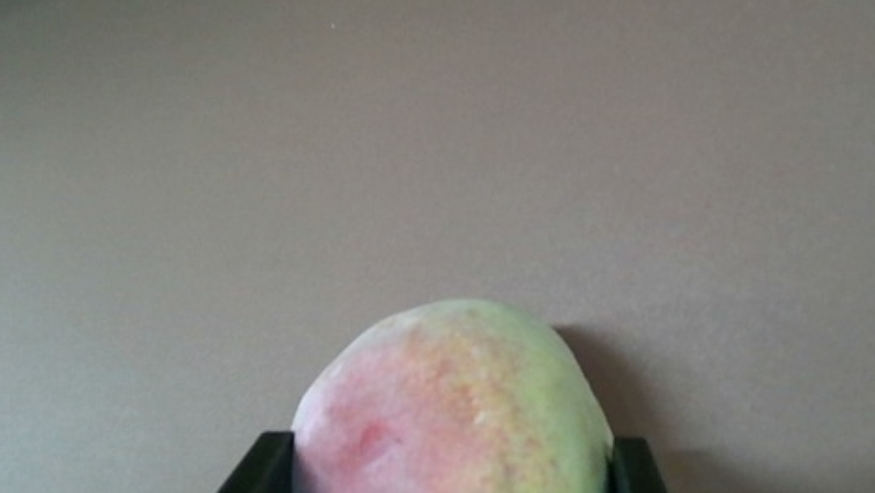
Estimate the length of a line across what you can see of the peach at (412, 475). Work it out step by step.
Actual size ≈ 6.1 cm
Endpoints: (295, 475), (606, 475)
Size in pixels = 606 - 295 = 311 px
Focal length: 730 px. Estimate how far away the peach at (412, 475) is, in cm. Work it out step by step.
Depth = focal length * actual size / size in pixels = 730 * 6.1 / 311 = 14.3 cm
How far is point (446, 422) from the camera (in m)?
0.133
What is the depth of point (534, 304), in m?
0.203
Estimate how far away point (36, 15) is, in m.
0.333
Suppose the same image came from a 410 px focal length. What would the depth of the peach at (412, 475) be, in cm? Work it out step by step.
Depth = focal length * actual size / size in pixels = 410 * 6.1 / 311 = 8.0 cm
